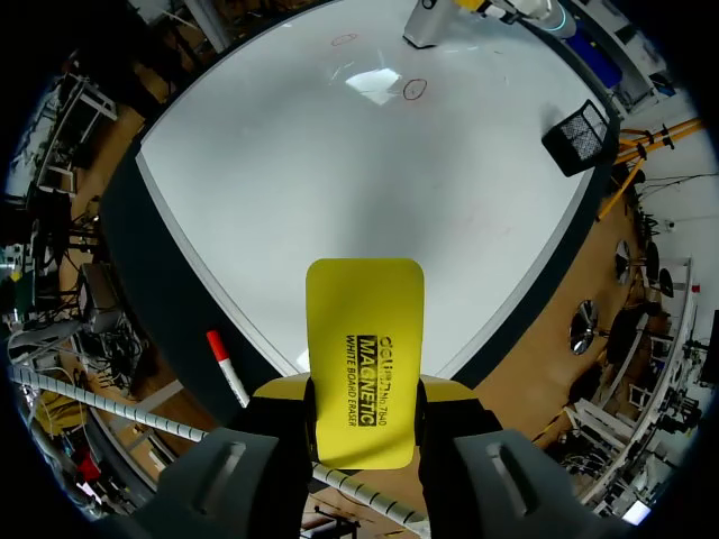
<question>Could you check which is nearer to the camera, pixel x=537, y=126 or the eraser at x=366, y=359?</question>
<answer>Looks like the eraser at x=366, y=359.</answer>
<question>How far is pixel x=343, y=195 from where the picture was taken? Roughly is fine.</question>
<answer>Somewhere near 23 centimetres.</answer>
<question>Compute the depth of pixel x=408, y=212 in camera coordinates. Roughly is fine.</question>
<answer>Pixel x=408, y=212 sits about 23 centimetres away.</answer>
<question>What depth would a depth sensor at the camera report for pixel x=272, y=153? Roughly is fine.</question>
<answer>Depth: 23 centimetres.</answer>
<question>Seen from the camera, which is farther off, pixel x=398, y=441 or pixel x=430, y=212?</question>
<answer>Pixel x=430, y=212, I'd say.</answer>
